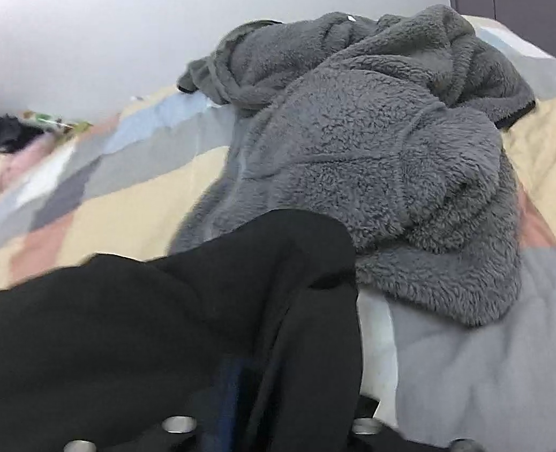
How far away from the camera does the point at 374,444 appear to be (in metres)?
0.067

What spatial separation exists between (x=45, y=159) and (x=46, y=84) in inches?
40.69

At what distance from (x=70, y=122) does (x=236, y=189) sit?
1.856 metres

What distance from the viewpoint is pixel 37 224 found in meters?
0.550

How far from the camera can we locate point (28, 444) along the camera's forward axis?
76mm

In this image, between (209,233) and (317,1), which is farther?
(317,1)

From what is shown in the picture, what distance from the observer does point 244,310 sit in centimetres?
14.1

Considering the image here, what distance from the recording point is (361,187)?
8.84 inches

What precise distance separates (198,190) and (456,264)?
309mm

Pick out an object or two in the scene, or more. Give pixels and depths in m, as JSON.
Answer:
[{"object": "grey fleece robe", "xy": [377, 146], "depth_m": 0.228}]

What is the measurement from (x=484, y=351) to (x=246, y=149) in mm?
290

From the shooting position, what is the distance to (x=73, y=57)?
4.422ft

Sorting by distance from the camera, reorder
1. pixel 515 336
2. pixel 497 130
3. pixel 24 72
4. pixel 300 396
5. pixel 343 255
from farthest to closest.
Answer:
pixel 24 72
pixel 497 130
pixel 515 336
pixel 343 255
pixel 300 396

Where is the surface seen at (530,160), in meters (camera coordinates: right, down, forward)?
(0.269, -0.082, 0.272)

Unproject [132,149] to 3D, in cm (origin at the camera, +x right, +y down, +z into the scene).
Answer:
(-27.9, -15.8, 58.6)

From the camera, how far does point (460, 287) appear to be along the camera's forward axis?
0.632ft

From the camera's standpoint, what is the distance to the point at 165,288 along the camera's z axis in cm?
13.9

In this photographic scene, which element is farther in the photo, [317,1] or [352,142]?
[317,1]
